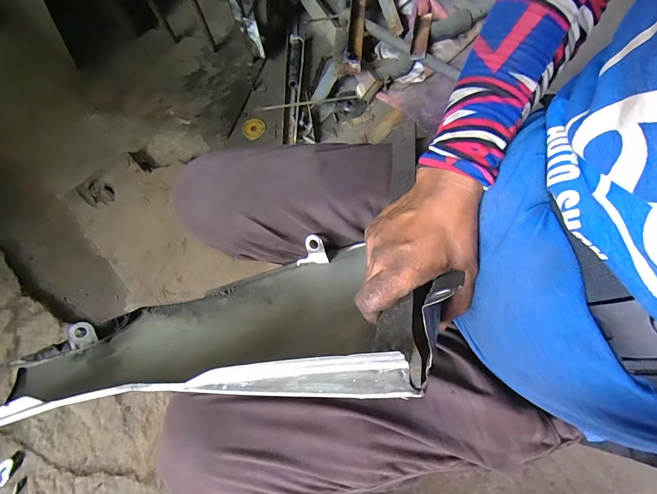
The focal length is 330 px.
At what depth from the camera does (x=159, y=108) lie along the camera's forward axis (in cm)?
95.7

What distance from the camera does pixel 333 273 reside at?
396mm

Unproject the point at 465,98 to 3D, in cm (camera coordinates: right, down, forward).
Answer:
(11.5, -12.4, 27.2)

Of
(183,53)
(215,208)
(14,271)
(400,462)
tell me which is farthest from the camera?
(183,53)

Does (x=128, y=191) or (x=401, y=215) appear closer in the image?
(x=401, y=215)

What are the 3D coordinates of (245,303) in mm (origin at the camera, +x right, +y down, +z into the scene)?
(-100, 69, 394)

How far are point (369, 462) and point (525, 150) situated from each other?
282mm

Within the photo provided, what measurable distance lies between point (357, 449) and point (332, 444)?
2.1 centimetres

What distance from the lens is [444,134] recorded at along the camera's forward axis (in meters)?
0.279

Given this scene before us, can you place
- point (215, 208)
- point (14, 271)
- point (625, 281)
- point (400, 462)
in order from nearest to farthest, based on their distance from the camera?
1. point (625, 281)
2. point (400, 462)
3. point (215, 208)
4. point (14, 271)

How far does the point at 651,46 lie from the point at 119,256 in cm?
89.9

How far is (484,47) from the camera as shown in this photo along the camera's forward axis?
0.273 m

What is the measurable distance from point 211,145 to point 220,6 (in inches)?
19.90

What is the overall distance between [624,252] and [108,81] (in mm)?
1290

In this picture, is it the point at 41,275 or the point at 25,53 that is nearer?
the point at 41,275

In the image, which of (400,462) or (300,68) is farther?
(300,68)

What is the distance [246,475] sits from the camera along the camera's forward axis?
0.848 feet

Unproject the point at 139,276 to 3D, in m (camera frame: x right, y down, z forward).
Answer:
(-0.429, 0.067, 0.739)

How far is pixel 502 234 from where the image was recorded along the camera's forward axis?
0.247m

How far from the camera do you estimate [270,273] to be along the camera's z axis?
1.342 feet

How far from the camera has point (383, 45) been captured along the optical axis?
909 millimetres

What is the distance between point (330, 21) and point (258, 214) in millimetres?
809

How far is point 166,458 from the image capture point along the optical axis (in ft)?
0.872
